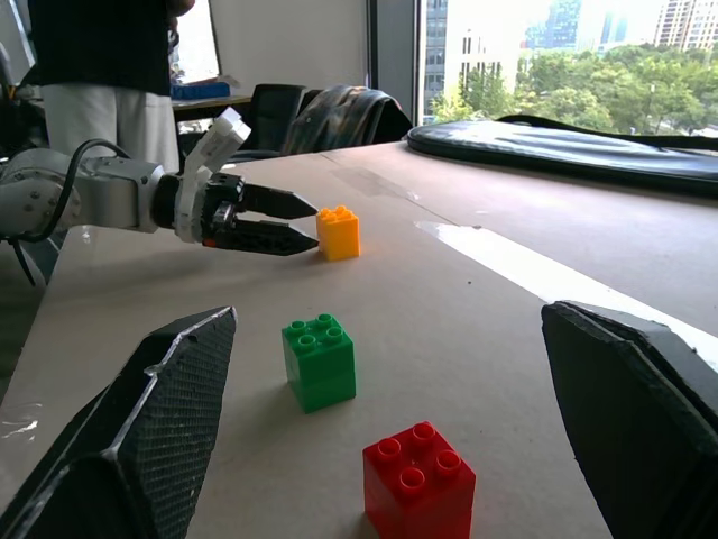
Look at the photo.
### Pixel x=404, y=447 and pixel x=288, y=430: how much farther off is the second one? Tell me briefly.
6 cm farther.

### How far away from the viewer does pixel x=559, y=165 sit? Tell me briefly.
Maybe 63 cm.

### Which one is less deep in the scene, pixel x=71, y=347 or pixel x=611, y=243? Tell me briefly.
Pixel x=71, y=347, by the look of it.

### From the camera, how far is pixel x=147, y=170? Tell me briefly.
Close to 38 cm.

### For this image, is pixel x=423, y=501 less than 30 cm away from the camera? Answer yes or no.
yes

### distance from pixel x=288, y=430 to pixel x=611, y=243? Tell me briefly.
34 cm

